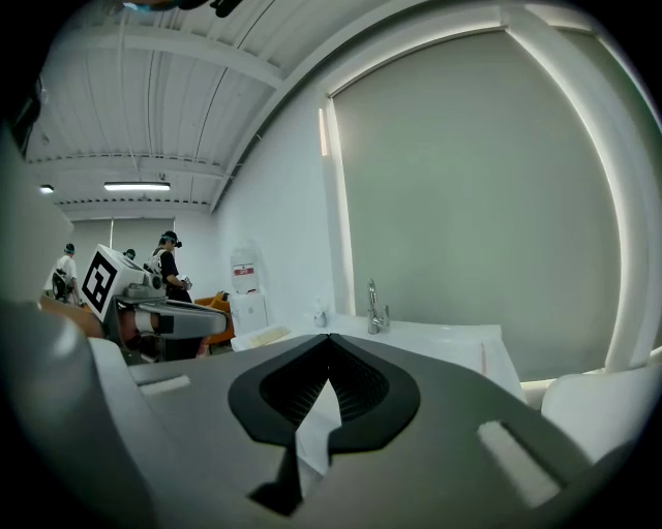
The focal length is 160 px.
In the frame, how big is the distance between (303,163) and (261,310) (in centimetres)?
139.2

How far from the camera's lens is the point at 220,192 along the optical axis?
8.828ft

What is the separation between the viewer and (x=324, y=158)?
0.878 metres

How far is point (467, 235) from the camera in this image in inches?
21.61

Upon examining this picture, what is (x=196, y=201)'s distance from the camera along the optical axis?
312.1 cm

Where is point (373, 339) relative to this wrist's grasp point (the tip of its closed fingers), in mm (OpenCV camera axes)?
(181, 283, 504)

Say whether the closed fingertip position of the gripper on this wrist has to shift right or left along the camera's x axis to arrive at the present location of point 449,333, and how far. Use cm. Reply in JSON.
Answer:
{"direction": "right", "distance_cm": 45.5}

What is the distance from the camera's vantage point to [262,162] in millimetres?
1468

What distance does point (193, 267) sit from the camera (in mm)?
3067

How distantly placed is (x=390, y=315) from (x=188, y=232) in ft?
14.920

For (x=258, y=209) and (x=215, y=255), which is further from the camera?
(x=215, y=255)

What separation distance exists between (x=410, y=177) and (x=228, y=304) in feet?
7.487

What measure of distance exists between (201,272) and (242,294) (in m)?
2.918

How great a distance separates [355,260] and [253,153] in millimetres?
1926

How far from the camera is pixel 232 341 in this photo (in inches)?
23.61

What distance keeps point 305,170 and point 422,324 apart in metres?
1.123

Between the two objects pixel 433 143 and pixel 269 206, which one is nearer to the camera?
pixel 433 143

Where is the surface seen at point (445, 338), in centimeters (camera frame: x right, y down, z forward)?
(43.1, 30.0, 48.7)

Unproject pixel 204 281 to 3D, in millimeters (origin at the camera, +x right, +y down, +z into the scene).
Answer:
(-3179, 525, 3213)

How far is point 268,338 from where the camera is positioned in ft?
2.206

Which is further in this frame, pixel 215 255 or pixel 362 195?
pixel 215 255

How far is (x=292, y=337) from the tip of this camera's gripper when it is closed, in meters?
0.706

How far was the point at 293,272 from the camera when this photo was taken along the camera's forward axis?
1.119 metres

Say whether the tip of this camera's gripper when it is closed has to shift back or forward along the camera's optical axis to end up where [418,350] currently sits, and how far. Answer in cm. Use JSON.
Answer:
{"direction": "forward", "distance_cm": 38.3}

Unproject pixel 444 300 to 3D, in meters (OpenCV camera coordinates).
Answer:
(0.513, 0.184, 0.621)

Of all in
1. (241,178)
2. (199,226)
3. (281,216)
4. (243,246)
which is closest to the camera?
(281,216)

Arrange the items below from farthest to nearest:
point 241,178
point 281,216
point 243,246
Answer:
1. point 241,178
2. point 243,246
3. point 281,216
